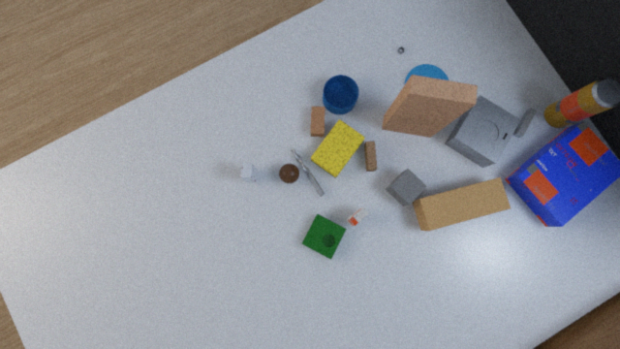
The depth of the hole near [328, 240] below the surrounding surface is 0.4 inches.
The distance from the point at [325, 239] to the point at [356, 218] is 3.3 inches.
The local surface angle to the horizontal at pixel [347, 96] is 0 degrees.
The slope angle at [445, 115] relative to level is 90 degrees.
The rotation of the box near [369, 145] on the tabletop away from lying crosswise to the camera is 87 degrees.
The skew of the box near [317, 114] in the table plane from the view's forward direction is 1 degree.
